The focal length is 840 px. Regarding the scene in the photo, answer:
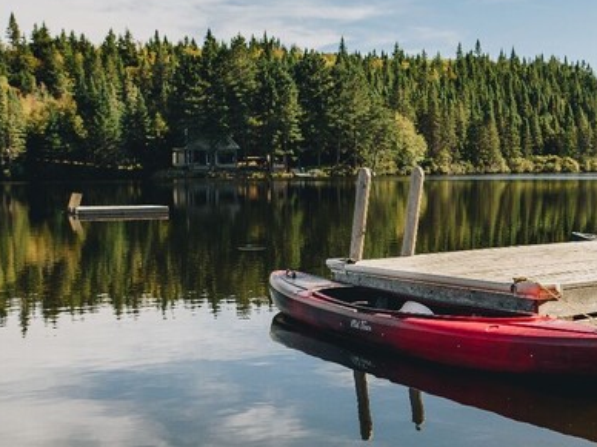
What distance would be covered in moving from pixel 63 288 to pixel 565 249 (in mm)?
12960

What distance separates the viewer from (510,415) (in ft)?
36.8

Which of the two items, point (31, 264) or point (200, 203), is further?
point (200, 203)

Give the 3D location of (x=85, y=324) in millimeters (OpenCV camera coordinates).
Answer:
(-4312, 2121, 18403)

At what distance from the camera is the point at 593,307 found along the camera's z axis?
14.9m

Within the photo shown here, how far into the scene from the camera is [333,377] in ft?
45.1

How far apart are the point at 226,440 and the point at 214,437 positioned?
220 millimetres

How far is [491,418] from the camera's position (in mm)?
11140

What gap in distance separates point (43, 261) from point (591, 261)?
18.0 metres

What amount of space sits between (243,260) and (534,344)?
16.1m

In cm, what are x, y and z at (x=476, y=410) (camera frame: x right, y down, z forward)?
(248, 263, 1151)

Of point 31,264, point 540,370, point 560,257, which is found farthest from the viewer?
point 31,264

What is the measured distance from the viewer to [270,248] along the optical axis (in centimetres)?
3011

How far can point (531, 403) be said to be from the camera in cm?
1170

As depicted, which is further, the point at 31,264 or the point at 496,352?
the point at 31,264

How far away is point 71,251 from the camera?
31.2m

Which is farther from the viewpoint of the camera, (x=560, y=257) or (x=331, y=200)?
(x=331, y=200)

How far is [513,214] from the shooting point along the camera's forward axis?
142 feet

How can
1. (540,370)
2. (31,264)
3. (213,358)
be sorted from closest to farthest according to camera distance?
(540,370) → (213,358) → (31,264)

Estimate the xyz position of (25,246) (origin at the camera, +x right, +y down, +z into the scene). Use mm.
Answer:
(-9689, 876, 32666)

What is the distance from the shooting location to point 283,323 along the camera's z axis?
17977 mm

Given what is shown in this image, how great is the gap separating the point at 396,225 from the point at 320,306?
22.9 m

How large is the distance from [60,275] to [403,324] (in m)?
14.1
